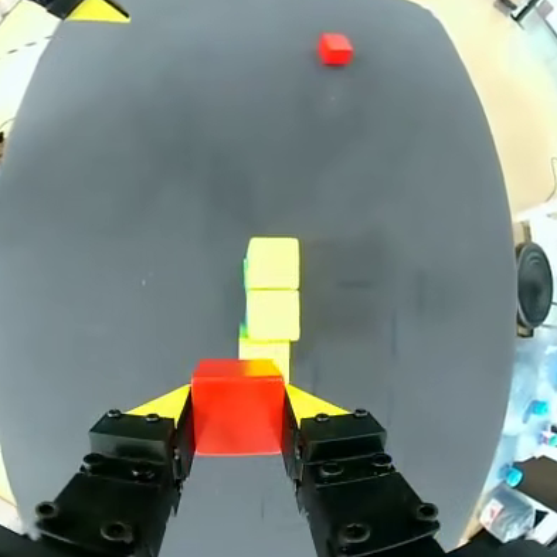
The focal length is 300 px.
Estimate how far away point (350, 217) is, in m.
0.27
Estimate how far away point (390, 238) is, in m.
0.27
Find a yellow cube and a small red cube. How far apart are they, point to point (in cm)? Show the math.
Yellow cube: at (272, 255), depth ≈ 18.0 cm
Small red cube: at (335, 50), depth ≈ 26.3 cm
Offset across the image ≈ 26.9 cm
Depth offset = 26.3 - 18.0 = 8.3 cm
Total distance = sqrt(offset across the image^2 + depth offset^2) = sqrt(26.9^2 + 8.3^2) = 28.2 cm
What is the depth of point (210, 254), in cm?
26.7
